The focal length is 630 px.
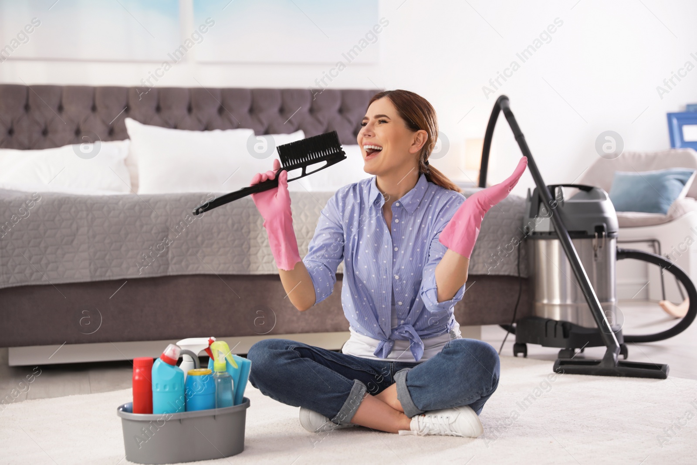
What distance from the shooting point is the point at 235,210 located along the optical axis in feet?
7.06

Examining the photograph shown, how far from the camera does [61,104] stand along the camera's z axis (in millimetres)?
3604

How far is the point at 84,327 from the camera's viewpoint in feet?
6.81

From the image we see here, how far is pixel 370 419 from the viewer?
1.36 metres

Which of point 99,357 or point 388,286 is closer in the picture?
point 388,286

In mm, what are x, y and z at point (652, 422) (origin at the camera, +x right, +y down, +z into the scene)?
(706, 440, 1457)

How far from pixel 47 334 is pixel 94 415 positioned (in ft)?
1.97

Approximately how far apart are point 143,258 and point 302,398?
3.19 ft

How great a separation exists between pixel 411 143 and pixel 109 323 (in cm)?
123

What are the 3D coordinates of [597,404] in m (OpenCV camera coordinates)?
(0.65, 0.45, 1.62)

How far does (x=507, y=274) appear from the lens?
232cm

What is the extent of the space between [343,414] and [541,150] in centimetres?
350

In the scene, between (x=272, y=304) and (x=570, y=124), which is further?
(x=570, y=124)

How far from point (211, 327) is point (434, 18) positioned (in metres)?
2.84

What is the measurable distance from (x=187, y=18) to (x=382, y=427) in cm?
317

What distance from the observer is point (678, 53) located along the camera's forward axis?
462 centimetres

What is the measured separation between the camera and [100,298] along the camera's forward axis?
2082mm

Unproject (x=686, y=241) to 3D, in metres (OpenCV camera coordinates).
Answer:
(1.93, 0.05, 3.58)

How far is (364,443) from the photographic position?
129 cm

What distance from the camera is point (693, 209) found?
3.63 meters

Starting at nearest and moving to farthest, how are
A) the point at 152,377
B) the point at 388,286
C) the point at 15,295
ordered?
the point at 152,377 < the point at 388,286 < the point at 15,295

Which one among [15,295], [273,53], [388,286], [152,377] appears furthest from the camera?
[273,53]
